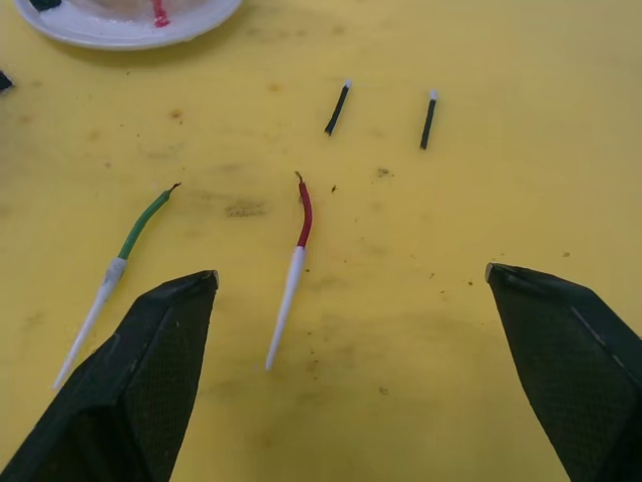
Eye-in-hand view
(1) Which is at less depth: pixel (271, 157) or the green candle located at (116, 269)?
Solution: Going with the green candle located at (116, 269).
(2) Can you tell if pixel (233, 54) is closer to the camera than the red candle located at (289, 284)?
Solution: no
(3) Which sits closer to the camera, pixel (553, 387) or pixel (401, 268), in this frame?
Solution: Pixel (553, 387).
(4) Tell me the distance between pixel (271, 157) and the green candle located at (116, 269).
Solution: approx 0.078 meters
